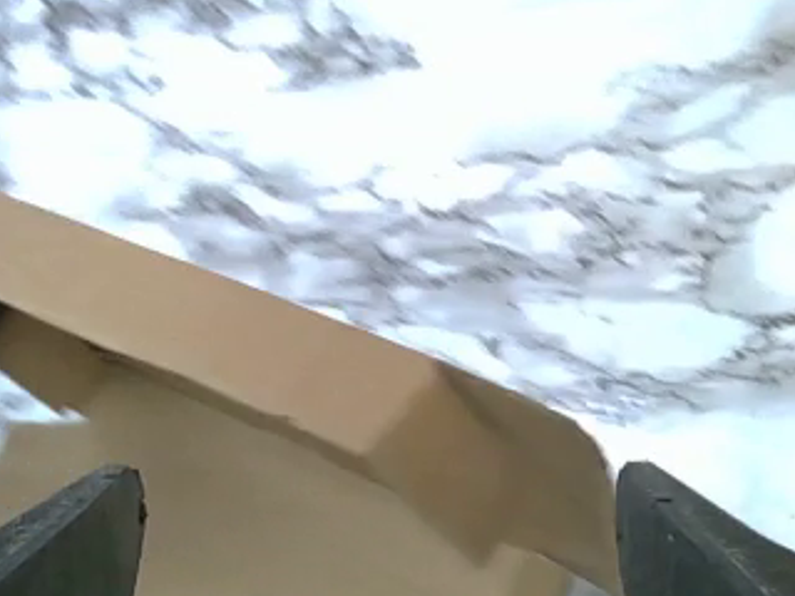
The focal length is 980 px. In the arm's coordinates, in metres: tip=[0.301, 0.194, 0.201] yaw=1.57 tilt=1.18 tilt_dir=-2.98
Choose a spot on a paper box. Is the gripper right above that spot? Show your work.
Paper box: at (361, 505)
Going straight down, the gripper lands at: (610, 560)
Gap right in the picture ≈ -0.088 m
Gap up in the picture ≈ 0.023 m
Picture right, in the arm's axes = (cos(yaw), sin(yaw)) = (cos(1.57), sin(1.57)) = (0.001, 1.000)
Picture up, in the arm's axes = (-sin(yaw), cos(yaw)) = (-1.000, 0.001)
Move = gap right × picture right + gap up × picture up = -0.088 × (0.001, 1.000) + 0.023 × (-1.000, 0.001) = (-0.023, -0.088) m
Goal = tip + move = (0.301, 0.194) + (-0.023, -0.088) = (0.278, 0.106) m
Length of the move = √((-0.023)² + (-0.088)²) = 0.091 m
Lined up (within 0.02 m)? 0.091 ≥ 0.02, so no
